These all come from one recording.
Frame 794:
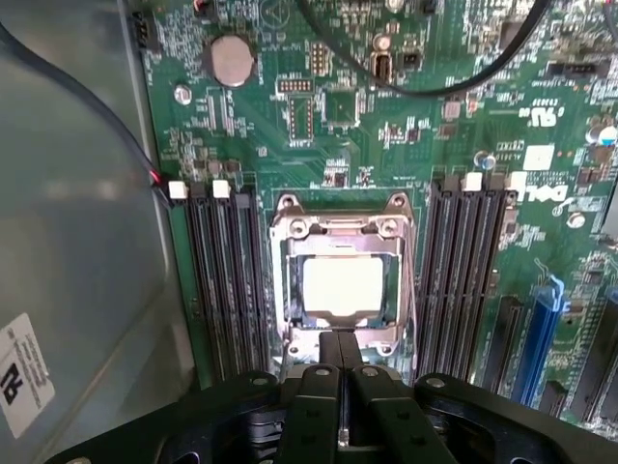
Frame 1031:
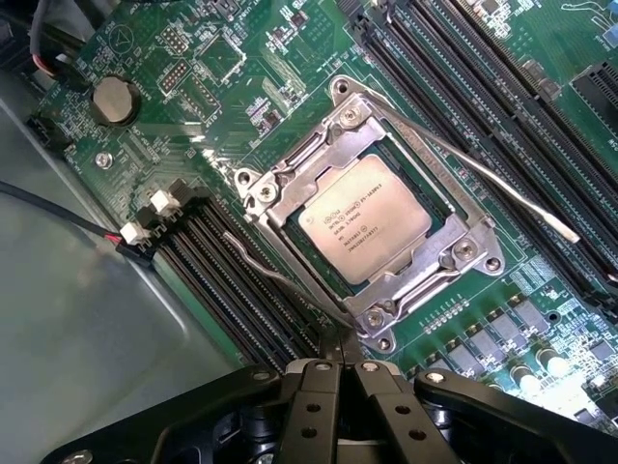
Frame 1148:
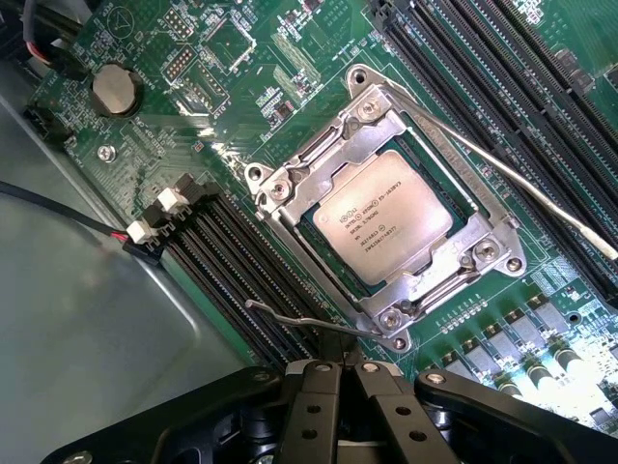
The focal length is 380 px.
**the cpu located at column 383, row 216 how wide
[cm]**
About 4.2cm

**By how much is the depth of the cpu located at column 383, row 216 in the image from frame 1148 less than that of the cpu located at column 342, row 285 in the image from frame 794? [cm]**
5.8cm

